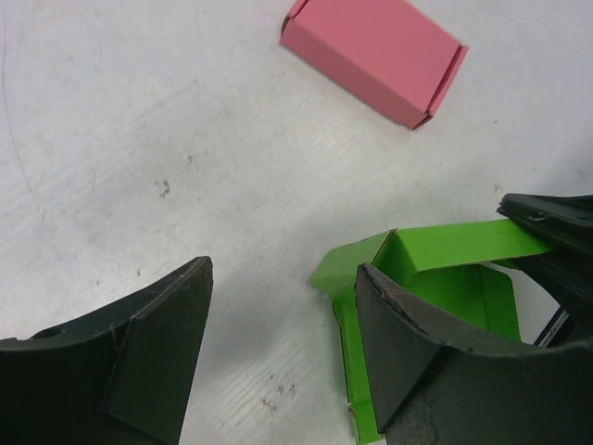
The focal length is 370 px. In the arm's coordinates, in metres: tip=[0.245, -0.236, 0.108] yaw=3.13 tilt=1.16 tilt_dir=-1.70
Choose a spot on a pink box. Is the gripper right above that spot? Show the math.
Pink box: at (380, 48)
Going straight down, the gripper lands at: (251, 287)
Error right in the image ≈ 0.084 m
Error up in the image ≈ 0.176 m
Image right, in the arm's axes = (cos(yaw), sin(yaw)) = (cos(3.13), sin(3.13)) = (-1.000, 0.012)
Image up, in the arm's axes = (-sin(yaw), cos(yaw)) = (-0.012, -1.000)
Move = error right · image right + error up · image up = 0.084 · (-1.000, 0.012) + 0.176 · (-0.012, -1.000) = (-0.086, -0.175) m
Target = tip + move = (0.245, -0.236) + (-0.086, -0.175) = (0.159, -0.411) m
Length of the move = √((-0.086)² + (-0.175)²) = 0.195 m
Lined up (within 0.02 m)? 0.195 ≥ 0.02, so no
